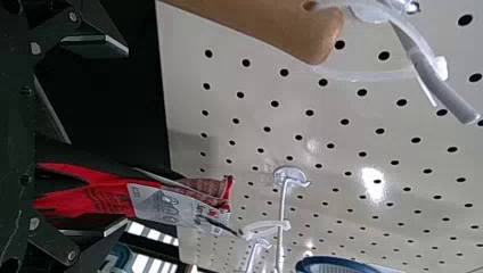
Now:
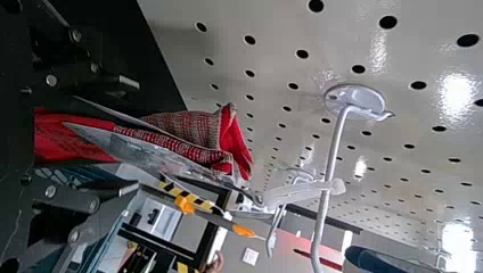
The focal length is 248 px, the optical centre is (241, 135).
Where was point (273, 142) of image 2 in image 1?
[239, 211]
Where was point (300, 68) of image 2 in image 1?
[259, 158]
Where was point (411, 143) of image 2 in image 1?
[326, 201]
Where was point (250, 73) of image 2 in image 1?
[228, 161]
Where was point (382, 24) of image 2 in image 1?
[296, 138]
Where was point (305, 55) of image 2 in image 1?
[262, 151]
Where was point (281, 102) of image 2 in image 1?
[247, 179]
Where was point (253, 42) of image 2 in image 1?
[233, 144]
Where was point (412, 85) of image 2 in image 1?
[316, 166]
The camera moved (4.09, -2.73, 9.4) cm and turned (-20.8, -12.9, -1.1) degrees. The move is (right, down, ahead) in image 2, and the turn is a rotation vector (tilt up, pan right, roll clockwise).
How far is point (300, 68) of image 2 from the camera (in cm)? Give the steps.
Match in image 1: (259, 158)
Lens distortion: small
Without the rotation = (259, 158) rotated by (20.8, 12.9, 1.1) degrees = (320, 66)
Shift in x = 320 - 300 = 20 px
Pixels from centre = 320 - 241 = 79 px
Depth = (focal length * move right - pixels from centre * move ahead) / shift = (248 * 4.09 - 79 * 9.4) / 20 = (1014.32 - 742.6) / 20 = 271.72 / 20 = 13.6 cm
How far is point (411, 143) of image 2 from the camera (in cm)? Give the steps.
Match in image 1: (326, 201)
Lens distortion: small
Without the rotation = (326, 201) rotated by (20.8, 12.9, 1.1) degrees = (391, 113)
Shift in y = 113 - 143 = -30 px
Pixels from centre = 113 - 135 = -22 px
Depth = (focal length * move down - pixels from centre * move ahead) / shift = (248 * (-2.73) - (-22) * 9.4) / (-30) = (-677.04 - (-206.8)) / (-30) = -470.24 / (-30) = 15.7 cm
